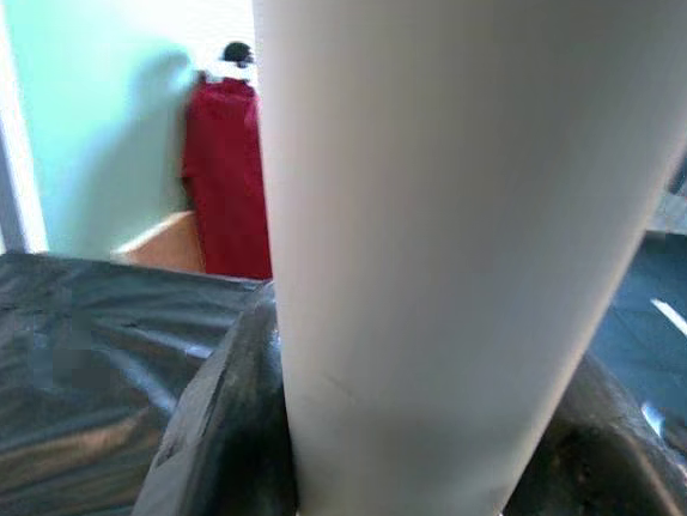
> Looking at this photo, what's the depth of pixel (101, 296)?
695 millimetres.
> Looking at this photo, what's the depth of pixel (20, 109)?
843 millimetres.
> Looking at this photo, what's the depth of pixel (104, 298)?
687 millimetres.
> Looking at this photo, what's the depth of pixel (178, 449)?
57 millimetres.
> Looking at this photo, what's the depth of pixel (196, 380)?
67 millimetres.
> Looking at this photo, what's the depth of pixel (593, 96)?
42 millimetres.
